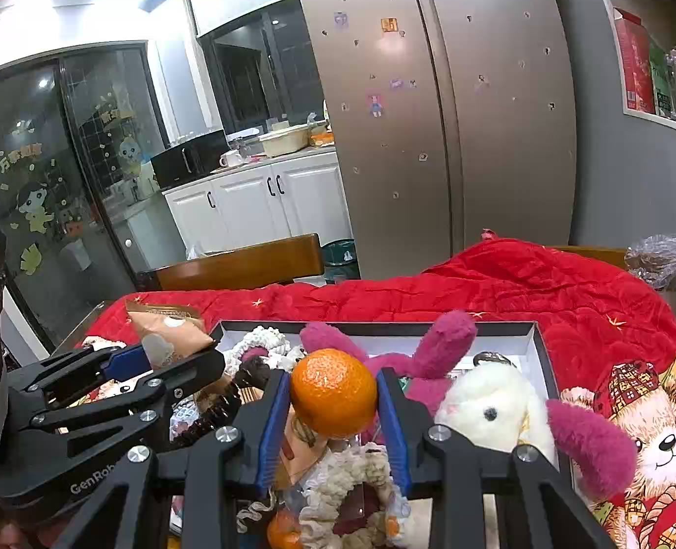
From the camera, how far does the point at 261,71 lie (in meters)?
1.68

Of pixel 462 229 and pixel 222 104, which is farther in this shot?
pixel 222 104

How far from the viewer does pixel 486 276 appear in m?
0.33

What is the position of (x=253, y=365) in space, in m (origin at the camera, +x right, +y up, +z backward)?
(-0.055, -0.059, -0.185)

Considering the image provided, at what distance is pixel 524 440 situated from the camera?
0.09 metres

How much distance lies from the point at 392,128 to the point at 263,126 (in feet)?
4.18

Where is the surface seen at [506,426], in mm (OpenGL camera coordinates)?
(67, -59, -94)

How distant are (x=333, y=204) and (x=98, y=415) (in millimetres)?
1573

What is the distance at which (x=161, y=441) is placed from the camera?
0.275 feet

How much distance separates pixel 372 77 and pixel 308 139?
851 mm

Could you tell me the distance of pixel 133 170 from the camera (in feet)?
5.42

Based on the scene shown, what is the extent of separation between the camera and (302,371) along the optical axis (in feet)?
0.36

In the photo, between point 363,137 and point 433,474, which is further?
point 363,137

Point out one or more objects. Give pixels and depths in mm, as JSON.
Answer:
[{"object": "box", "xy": [540, 347], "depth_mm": 197}]

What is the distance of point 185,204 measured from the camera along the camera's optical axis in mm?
1796

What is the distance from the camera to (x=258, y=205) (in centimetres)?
169.1

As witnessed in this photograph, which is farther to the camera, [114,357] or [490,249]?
[490,249]

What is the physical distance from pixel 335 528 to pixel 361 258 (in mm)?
1178
